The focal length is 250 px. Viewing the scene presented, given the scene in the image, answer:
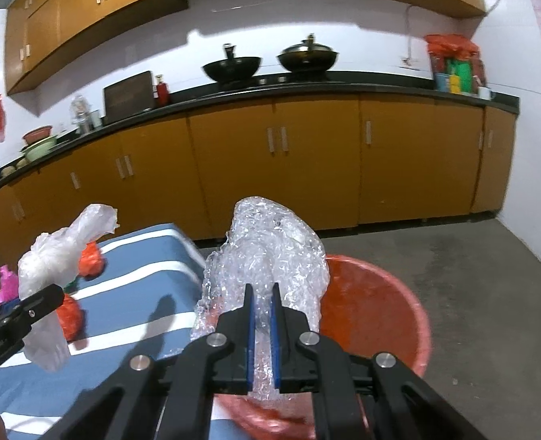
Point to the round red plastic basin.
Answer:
[383, 310]

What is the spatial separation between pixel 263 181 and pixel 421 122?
81.4 cm

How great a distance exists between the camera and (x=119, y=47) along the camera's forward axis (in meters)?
1.195

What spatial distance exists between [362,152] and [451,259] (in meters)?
0.684

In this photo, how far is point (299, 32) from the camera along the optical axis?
1.204 metres

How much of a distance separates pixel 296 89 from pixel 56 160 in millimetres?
1383

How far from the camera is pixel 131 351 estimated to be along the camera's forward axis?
0.241m

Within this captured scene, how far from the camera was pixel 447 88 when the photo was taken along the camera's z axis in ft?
3.619

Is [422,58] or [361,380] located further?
[422,58]

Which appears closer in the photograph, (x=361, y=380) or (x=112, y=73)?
(x=361, y=380)

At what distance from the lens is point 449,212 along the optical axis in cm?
115.9

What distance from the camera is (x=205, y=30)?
1.193m

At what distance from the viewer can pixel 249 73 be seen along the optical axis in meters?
1.094

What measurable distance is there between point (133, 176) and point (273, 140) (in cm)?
71.2

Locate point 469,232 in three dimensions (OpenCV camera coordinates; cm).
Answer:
(117.8, 5.9, 111.2)

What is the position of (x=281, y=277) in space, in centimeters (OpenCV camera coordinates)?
(0.6, 3.1, 13.2)

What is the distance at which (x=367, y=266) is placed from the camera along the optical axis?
34.6 centimetres
